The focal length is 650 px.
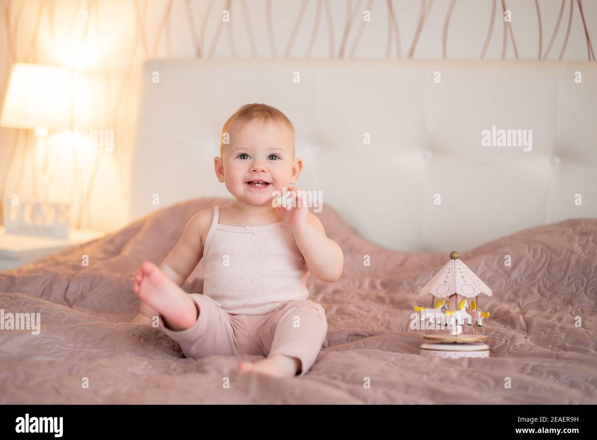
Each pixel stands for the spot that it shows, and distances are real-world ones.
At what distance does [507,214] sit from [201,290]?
1070 mm

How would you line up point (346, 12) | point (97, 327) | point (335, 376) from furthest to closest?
point (346, 12) → point (97, 327) → point (335, 376)

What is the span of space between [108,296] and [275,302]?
590mm

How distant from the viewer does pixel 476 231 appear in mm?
2193

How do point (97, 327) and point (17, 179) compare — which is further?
point (17, 179)

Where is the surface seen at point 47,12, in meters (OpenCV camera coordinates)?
(-1.17, -0.96, 3.02)

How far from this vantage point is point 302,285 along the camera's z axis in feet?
4.57

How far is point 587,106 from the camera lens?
2.08m

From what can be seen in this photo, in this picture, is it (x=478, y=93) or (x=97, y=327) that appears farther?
(x=478, y=93)

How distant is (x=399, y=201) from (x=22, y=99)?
1661 millimetres

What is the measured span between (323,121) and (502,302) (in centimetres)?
97

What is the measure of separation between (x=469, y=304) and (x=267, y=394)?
27.8 inches

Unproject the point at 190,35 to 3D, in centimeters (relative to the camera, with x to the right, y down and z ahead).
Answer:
(-45, -77, 273)

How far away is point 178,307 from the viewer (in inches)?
44.0

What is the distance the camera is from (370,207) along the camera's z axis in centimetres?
229

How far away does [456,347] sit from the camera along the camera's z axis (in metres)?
1.21

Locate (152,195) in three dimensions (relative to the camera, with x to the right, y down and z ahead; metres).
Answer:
(-0.56, -0.09, 2.49)

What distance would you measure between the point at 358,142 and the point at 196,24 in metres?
0.93

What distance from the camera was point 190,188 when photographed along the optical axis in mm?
2447

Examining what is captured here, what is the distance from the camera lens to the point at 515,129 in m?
2.15

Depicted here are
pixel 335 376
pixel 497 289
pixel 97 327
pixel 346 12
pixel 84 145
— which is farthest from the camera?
pixel 84 145

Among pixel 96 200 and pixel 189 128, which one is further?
pixel 96 200

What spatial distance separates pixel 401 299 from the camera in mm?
1706
